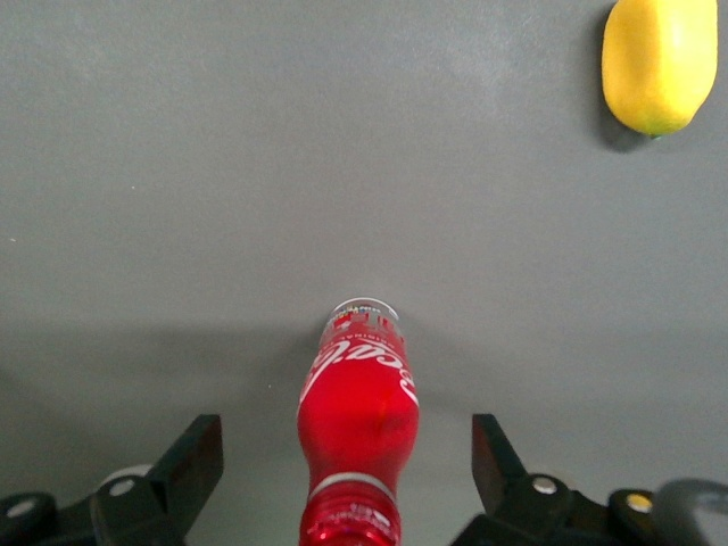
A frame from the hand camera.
Measure how far the coke bottle at (356, 428) and the surface at (637, 286) are from each other. Answer in mm.
236
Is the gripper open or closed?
The gripper is open.
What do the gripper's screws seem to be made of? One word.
Metal
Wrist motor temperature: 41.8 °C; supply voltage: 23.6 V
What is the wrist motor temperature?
The wrist motor temperature is 41.8 °C.
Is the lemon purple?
No, it's yellow.
